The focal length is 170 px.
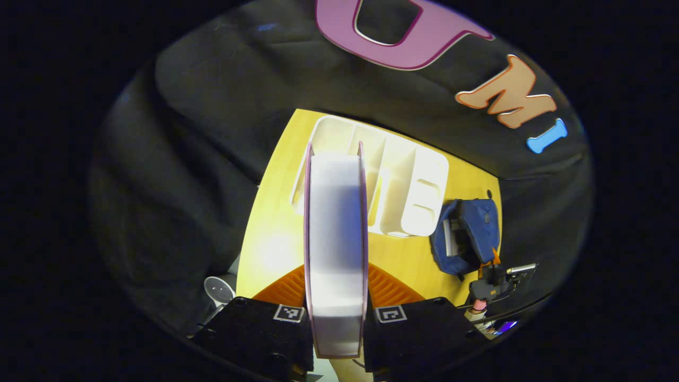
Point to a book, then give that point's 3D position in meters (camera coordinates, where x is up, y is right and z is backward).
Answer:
[336, 250], at (-0.039, -0.002, -0.099)

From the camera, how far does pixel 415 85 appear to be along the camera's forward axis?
28.5 centimetres

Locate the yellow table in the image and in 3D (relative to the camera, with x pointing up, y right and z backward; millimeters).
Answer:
(276, 250), at (-165, -167, -401)

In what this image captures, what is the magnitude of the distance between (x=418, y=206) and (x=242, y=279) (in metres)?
0.515

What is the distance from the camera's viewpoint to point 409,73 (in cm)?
25.1

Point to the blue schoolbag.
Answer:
[469,233]

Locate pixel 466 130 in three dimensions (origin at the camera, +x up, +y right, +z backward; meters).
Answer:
(0.228, 0.392, -0.383)

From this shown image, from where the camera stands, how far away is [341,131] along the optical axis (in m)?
0.357

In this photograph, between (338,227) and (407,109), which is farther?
(407,109)

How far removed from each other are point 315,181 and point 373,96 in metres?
0.384

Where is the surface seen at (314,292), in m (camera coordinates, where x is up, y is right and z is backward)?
(-0.069, -0.016, -0.089)

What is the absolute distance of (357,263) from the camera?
0.097 metres

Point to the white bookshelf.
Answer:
[403, 186]

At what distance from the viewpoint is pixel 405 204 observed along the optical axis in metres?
0.356

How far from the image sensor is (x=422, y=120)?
0.410 m

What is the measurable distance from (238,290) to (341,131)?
56.2cm

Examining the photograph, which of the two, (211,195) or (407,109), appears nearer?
(407,109)

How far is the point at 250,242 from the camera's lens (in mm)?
394

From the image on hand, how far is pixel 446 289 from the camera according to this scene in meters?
0.464

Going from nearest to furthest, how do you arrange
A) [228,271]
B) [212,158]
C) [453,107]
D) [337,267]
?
[337,267] → [453,107] → [212,158] → [228,271]

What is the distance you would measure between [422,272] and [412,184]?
0.352 meters
